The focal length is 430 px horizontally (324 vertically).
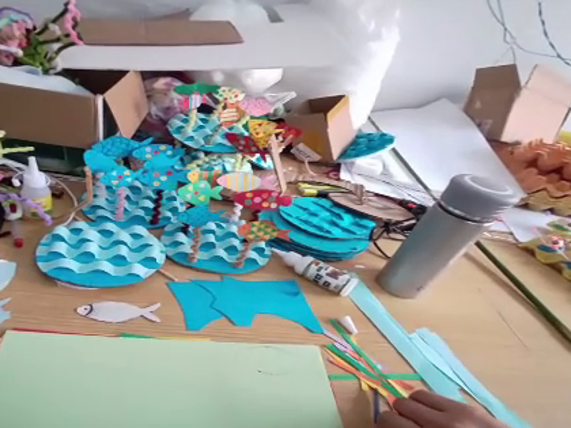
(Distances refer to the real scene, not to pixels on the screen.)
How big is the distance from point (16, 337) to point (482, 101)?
45.68 inches

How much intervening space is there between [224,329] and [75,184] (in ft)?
1.279

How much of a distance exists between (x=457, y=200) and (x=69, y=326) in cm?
43.0

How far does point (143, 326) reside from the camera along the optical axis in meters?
0.408

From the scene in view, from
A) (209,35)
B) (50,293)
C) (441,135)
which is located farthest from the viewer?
(441,135)

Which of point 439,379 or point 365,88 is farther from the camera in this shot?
point 365,88

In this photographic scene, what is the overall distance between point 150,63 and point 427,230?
556 mm

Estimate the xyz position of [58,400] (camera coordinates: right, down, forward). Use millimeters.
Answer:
(-184, 201, 318)

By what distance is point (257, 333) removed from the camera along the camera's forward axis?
0.438 metres

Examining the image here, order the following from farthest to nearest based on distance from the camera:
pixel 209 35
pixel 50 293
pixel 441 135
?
pixel 441 135 > pixel 209 35 > pixel 50 293

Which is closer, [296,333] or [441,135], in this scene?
[296,333]

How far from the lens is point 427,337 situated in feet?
1.637

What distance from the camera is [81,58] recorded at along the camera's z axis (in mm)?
623

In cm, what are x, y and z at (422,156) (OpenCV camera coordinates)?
(26.2, -14.9, 89.5)

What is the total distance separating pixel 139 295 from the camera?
442mm

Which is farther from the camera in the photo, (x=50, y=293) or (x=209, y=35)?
(x=209, y=35)

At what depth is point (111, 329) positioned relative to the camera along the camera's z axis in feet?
1.294

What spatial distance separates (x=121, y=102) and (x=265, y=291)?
0.408m

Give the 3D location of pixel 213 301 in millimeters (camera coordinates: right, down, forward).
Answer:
(-82, 130, 462)

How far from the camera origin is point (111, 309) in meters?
0.415

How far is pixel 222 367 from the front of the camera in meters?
0.388

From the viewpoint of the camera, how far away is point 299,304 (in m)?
0.495

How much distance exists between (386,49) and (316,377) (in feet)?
2.891
